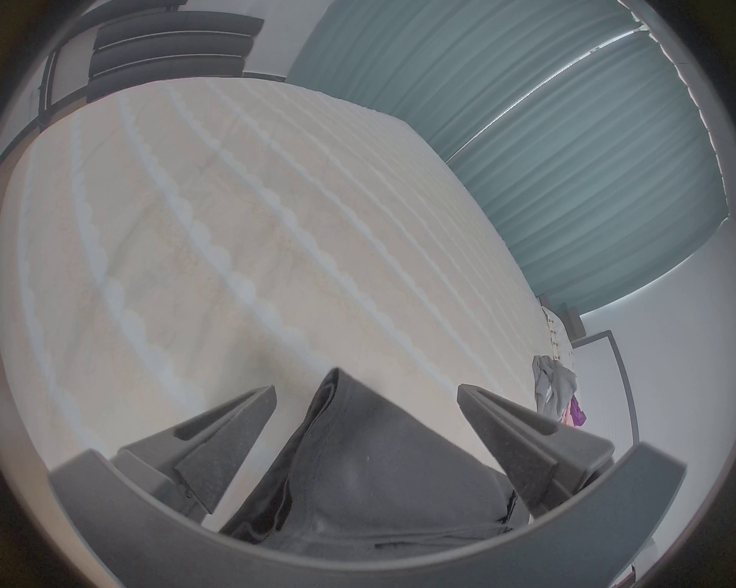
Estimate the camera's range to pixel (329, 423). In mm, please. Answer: 122 mm
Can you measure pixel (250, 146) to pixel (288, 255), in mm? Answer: 166 mm
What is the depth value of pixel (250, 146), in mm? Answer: 187 mm
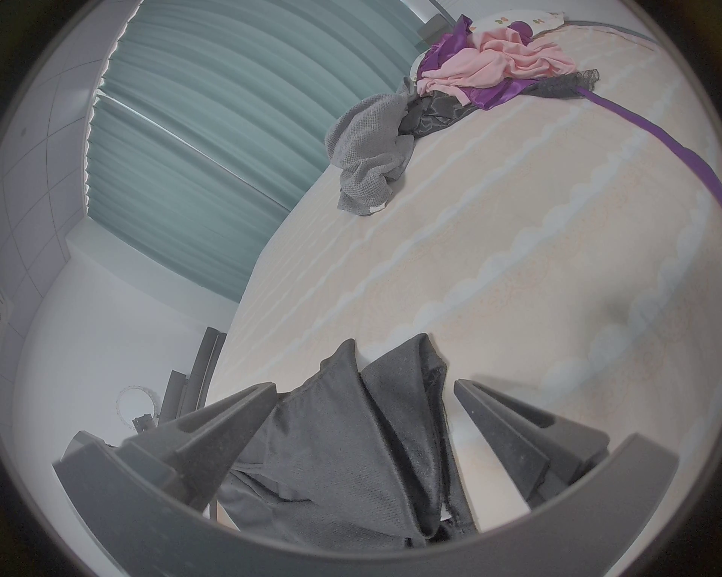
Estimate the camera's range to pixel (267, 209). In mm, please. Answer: 1504 mm
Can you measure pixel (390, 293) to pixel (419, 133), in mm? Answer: 313 mm
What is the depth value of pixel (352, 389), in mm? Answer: 144 mm
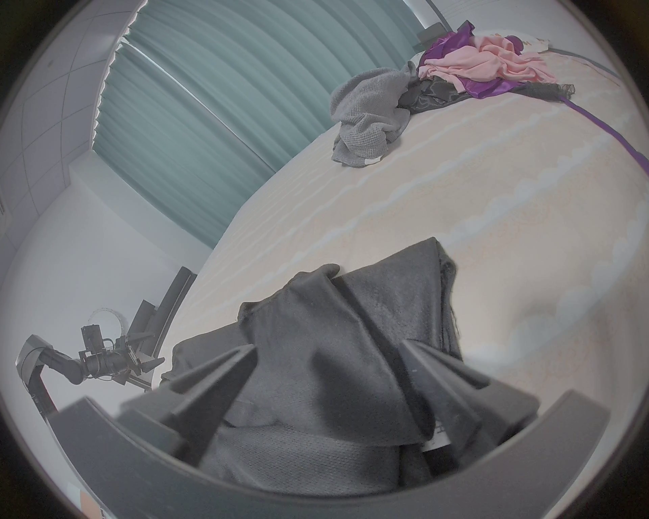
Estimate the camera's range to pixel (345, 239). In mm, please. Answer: 177 mm
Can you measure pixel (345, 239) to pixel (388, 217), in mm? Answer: 48 mm
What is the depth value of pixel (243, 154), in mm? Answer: 1357 mm
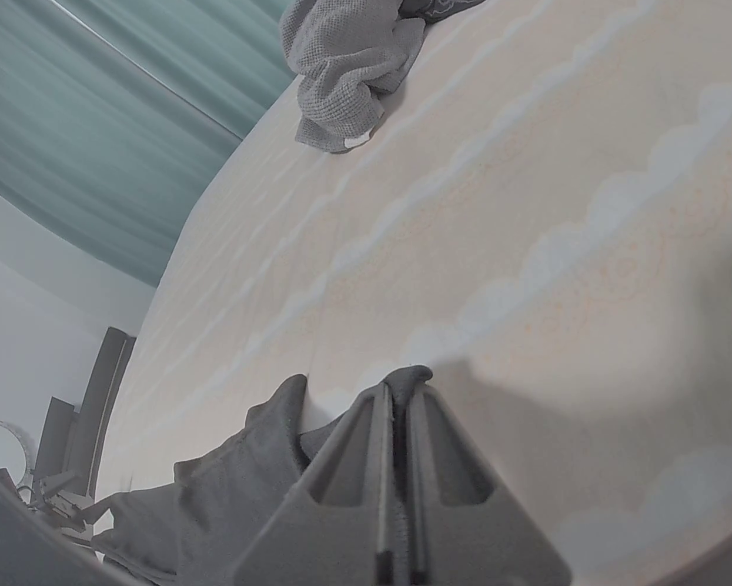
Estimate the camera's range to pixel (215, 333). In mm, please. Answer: 298 mm
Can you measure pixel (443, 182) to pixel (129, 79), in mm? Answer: 1857 mm
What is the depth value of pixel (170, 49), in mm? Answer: 973 mm
